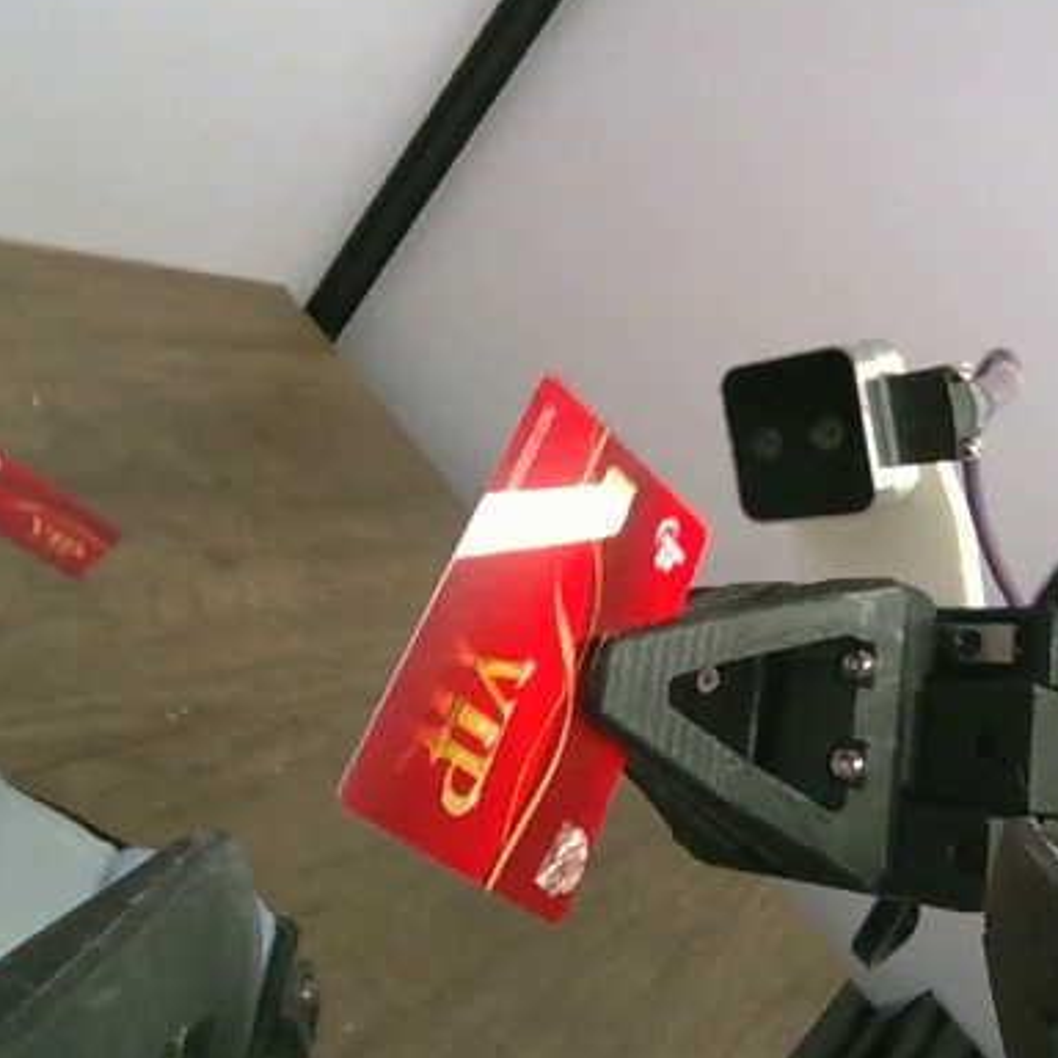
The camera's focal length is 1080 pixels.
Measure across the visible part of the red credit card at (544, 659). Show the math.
Actual size: about 8.2 cm
Edge pixels: (446, 863), (640, 464)
Size in the image = sqrt((640 - 446)^2 + (863 - 464)^2) = 444 px
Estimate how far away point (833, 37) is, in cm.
75.6
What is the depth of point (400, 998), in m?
0.471
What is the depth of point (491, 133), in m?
0.906
